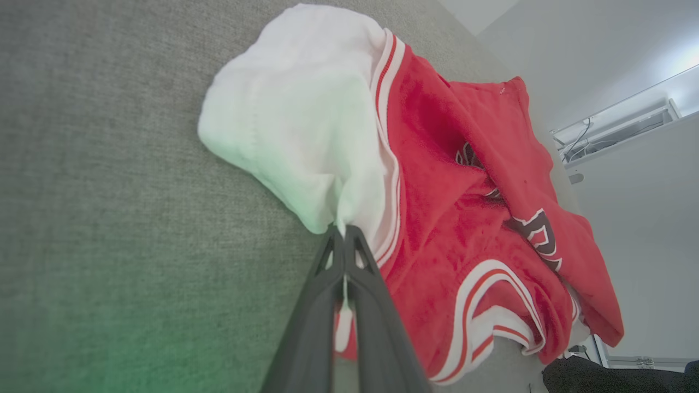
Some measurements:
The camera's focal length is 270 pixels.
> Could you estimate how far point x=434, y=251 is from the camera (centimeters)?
16.0 cm
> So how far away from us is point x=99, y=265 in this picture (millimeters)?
80 mm
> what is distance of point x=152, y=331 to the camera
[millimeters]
84 mm
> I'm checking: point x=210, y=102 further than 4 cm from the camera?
yep
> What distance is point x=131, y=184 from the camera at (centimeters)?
8.9 cm
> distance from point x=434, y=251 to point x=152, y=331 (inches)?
5.4 in
